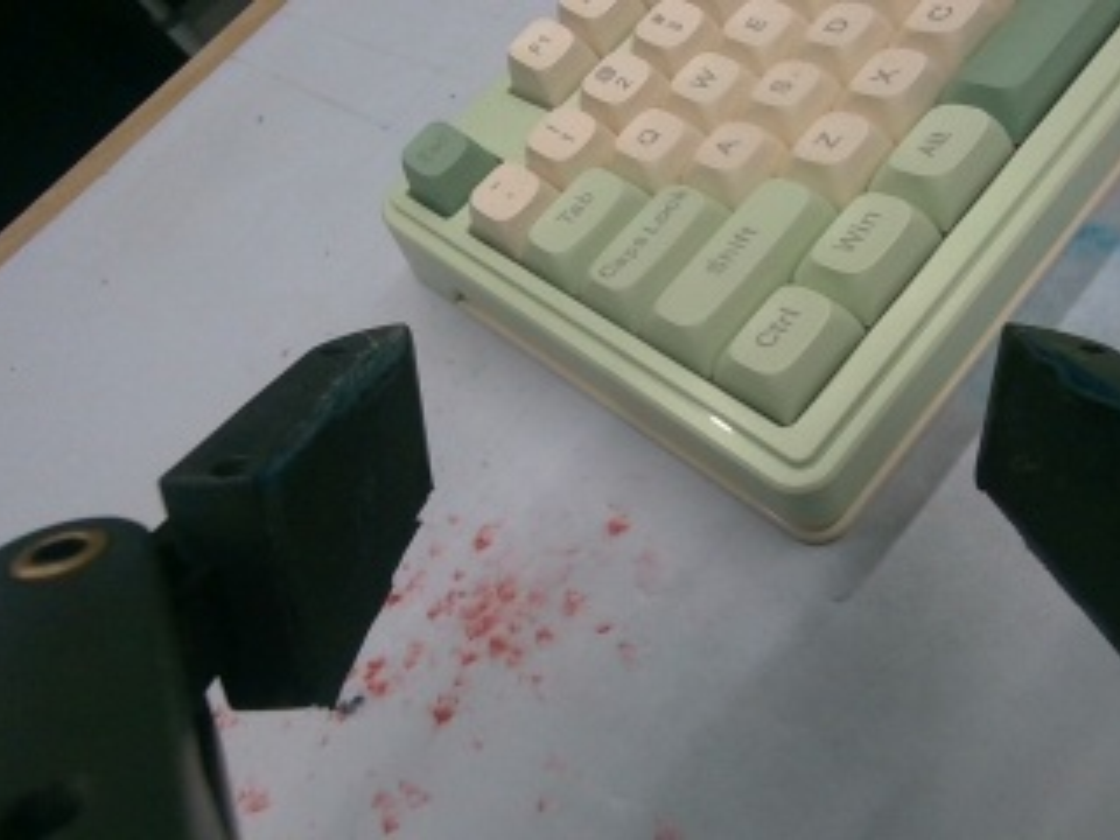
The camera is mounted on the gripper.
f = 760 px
Is the Ctrl key at (785, 355) thinner than 4 centimetres in width?
A: Yes
B: No
A
Against the green key at (446, 162), is the keyboard at (750, 201) positioned right or left in this shot?
A: left
B: right
B
Direction check: does moving the Ctrl key at (785, 355) to the green key at (446, 162) mean going left or right in the image?
A: right
B: left
B
With respect to the image's vertical axis, is the Ctrl key at (785, 355) displaced down or up from the keyboard at (750, 201)?
A: down
B: up
A
